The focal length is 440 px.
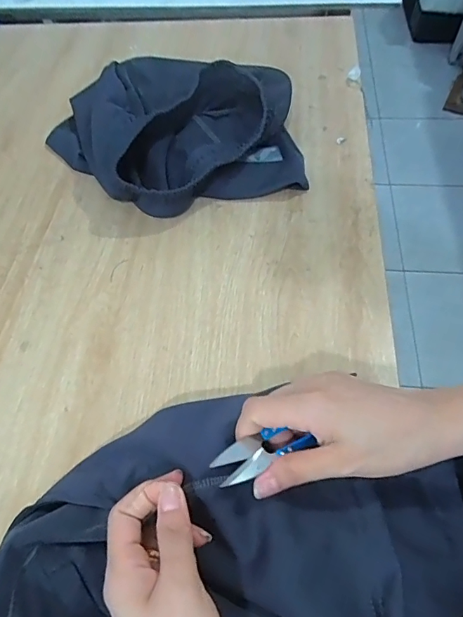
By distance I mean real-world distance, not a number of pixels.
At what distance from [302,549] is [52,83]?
68.8 cm

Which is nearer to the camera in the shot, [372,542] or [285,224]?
[372,542]

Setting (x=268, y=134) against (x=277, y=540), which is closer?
(x=277, y=540)

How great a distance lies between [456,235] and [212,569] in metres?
1.505

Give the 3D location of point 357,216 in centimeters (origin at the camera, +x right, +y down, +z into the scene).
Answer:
(13.4, -9.8, 47.2)

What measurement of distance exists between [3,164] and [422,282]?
124.5 centimetres

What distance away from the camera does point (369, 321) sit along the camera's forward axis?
0.407m

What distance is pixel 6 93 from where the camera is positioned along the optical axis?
2.103ft

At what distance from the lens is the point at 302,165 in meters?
0.502

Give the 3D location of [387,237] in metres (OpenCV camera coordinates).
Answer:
(0.525, -0.239, 1.498)

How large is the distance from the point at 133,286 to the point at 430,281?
1213 millimetres

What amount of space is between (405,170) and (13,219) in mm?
1550

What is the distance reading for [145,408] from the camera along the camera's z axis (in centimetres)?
36.5

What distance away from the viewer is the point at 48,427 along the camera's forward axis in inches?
14.17

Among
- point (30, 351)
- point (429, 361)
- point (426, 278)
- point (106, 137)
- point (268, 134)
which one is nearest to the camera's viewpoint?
point (30, 351)

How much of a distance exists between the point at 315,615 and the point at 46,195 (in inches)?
19.24

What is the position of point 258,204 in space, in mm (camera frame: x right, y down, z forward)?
(30, -116, 490)

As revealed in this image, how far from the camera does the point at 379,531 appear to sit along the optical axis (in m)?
0.283

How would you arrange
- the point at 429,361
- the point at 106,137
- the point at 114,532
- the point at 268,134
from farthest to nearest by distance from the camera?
the point at 429,361, the point at 268,134, the point at 106,137, the point at 114,532

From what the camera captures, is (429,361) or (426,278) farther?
(426,278)

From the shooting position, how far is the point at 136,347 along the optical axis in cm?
39.8

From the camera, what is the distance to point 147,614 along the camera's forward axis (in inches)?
8.17

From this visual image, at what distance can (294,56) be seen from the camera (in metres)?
0.642
